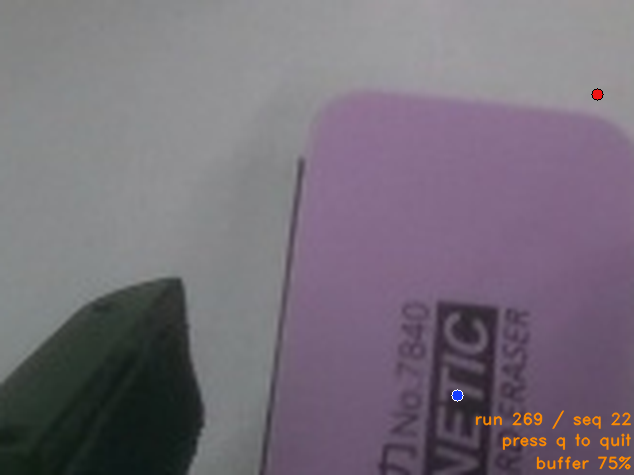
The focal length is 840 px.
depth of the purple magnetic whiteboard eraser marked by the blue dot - 11 cm
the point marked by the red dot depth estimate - 16 cm
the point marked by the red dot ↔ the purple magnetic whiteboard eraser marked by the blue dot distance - 8 cm
